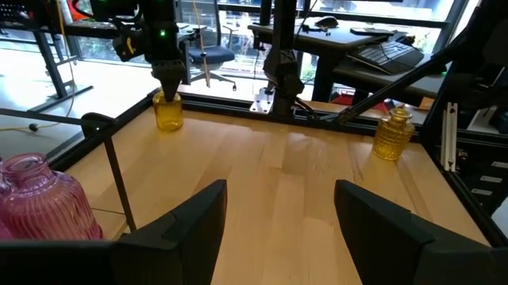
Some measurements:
To be in line with the pink vase at pixel (x=46, y=210), the fingertips should slide 19.9cm to the left.
Along where the gripper points, the separation between its tips and the pink vase at pixel (x=46, y=210) is 9.8cm.
